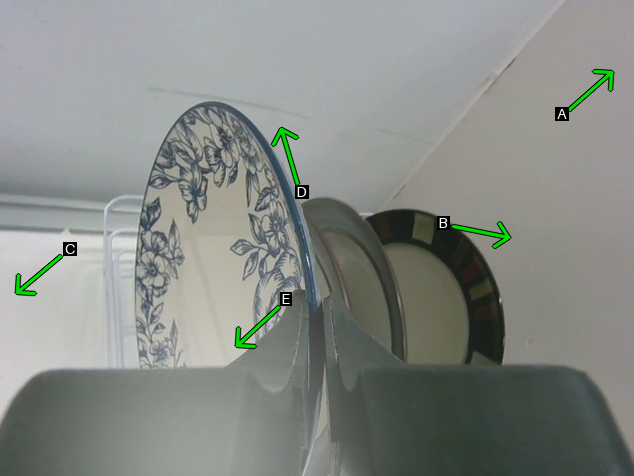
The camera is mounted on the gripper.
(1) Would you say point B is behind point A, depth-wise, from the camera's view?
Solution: yes
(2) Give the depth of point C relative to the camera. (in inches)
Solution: 13.6 inches
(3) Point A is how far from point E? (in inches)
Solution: 16.4 inches
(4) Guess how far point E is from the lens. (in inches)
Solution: 7.9 inches
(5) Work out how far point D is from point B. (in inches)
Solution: 11.4 inches
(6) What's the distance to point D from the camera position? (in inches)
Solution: 17.7 inches
